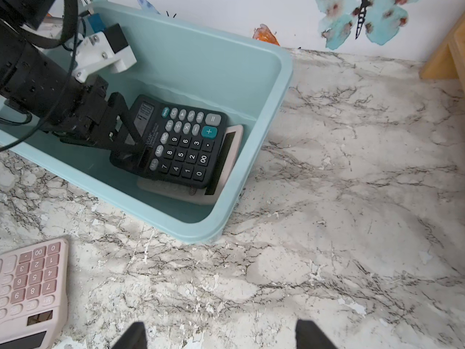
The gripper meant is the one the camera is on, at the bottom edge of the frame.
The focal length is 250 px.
Does the direction the gripper faces take it within 2 inches of the light teal storage box at x=200, y=66?
(a) No
(b) Yes
Answer: a
Gripper needs to go left or right to reach the pink calculator at x=22, y=303?
(a) left
(b) right
Answer: a
Sideways, where's the black calculator at x=183, y=131 compared to the fingertips?
(a) left by 1.8 inches
(b) right by 1.8 inches
Answer: a
How far away does the pink calculator at x=22, y=303 sit from the point where this was shot?
(a) 56.4 inches
(b) 5.7 inches
(c) 12.3 inches
(d) 26.3 inches
Answer: c
Checking: how far is the black calculator at x=183, y=131 from my camera right now?
(a) 9.5 inches
(b) 13.5 inches
Answer: b
What forward distance along the gripper's pointing direction separates the fingertips from the light teal storage box at x=200, y=66?
(a) 5.6 inches
(b) 11.6 inches
Answer: b
